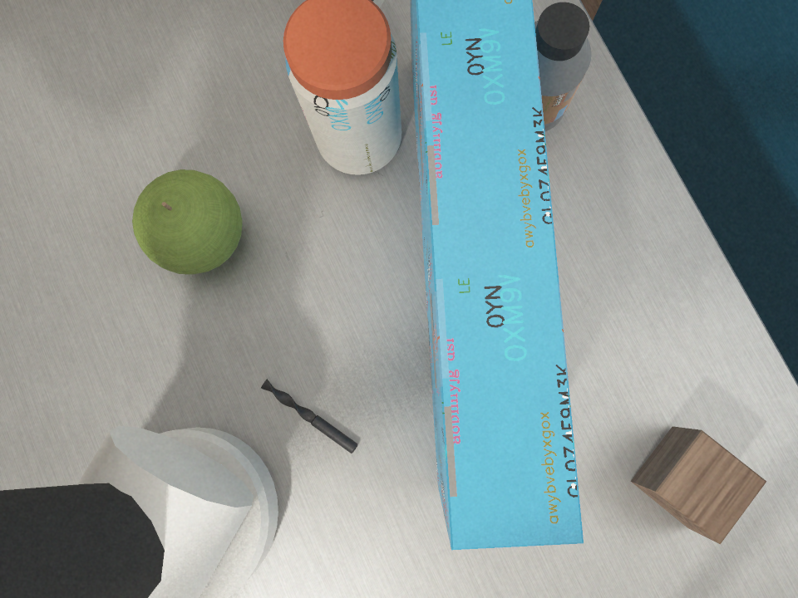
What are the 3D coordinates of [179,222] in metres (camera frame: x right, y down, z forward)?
(-0.137, -0.048, 0.397)

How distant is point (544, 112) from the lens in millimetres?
431

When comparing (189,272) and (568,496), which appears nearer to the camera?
(568,496)

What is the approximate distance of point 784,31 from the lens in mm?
683

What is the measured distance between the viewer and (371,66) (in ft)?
1.101

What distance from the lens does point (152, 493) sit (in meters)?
0.305

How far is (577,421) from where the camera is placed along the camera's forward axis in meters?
0.434

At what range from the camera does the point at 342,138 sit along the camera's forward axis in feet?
1.291

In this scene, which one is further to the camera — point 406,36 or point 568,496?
point 406,36

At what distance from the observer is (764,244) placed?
2.888ft

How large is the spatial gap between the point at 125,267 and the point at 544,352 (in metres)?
0.328

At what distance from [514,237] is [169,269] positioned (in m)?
0.249

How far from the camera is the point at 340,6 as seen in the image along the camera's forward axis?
34.1 cm

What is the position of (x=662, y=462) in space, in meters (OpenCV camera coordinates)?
(0.167, 0.103, 0.402)

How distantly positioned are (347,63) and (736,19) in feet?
2.031

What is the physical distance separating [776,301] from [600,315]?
616 mm

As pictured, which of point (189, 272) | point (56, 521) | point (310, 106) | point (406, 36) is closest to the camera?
point (56, 521)
